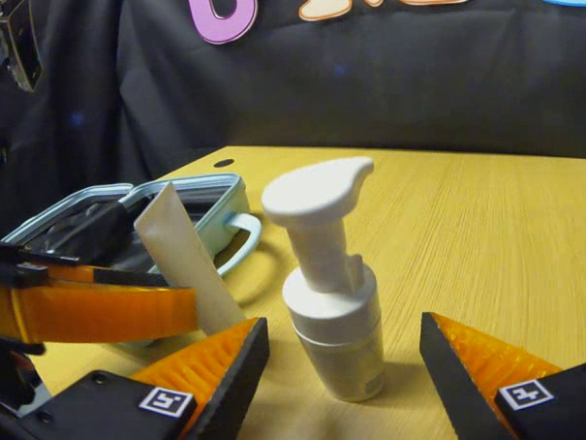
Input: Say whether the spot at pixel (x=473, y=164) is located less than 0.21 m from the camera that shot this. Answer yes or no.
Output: No
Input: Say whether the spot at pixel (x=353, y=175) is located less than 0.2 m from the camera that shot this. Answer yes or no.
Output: Yes
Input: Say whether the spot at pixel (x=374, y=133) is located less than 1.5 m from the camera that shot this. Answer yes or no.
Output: Yes
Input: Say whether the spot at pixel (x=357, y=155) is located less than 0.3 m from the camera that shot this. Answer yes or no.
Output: No
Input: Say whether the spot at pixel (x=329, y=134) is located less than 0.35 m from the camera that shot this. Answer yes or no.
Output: No
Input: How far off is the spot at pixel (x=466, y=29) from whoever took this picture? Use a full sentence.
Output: Seen from the camera, the spot at pixel (x=466, y=29) lies at a depth of 0.419 m.
